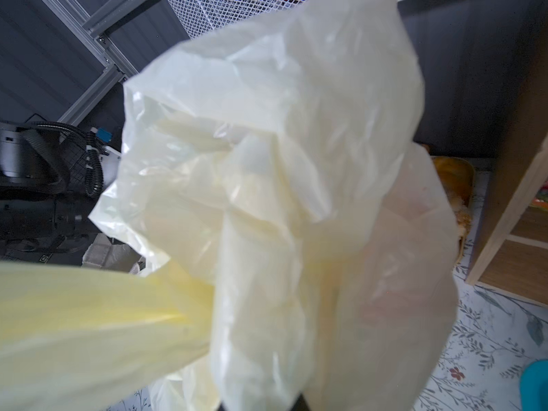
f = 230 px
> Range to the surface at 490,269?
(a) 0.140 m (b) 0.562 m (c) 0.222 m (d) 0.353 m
(d)
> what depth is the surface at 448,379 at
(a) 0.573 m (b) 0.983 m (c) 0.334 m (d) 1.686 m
(c)
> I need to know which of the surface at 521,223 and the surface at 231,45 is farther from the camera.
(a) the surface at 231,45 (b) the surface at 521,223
(b)
